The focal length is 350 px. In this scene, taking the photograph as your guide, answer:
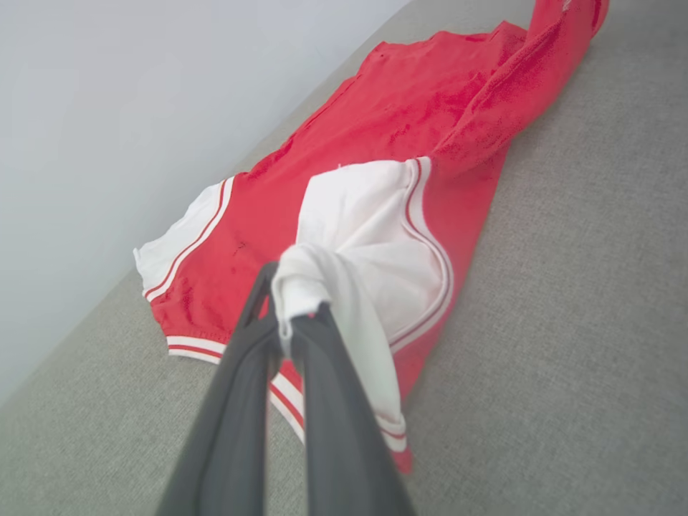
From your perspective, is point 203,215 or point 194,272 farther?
point 203,215

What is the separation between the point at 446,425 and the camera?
0.608 ft

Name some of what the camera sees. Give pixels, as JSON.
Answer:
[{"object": "bunched sleeve", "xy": [346, 236]}]

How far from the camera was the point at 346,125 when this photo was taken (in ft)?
1.20

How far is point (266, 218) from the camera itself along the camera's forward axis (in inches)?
12.82

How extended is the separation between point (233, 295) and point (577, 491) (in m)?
0.23

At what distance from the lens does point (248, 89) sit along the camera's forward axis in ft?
1.98

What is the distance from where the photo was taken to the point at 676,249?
0.21 metres

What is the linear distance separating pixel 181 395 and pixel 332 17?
73.7cm

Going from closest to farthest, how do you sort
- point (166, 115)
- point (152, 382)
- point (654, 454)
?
point (654, 454) → point (152, 382) → point (166, 115)

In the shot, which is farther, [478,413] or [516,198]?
[516,198]

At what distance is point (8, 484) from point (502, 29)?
620mm

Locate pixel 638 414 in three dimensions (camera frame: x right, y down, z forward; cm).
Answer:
(13.4, 7.1, 17.1)

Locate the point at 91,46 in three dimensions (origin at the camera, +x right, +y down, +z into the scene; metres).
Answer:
(-0.335, -0.283, 0.415)

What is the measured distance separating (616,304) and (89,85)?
1.970ft

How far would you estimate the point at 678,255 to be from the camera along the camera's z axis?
0.21m

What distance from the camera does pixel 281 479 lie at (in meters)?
0.19

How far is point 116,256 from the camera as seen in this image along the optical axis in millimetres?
531
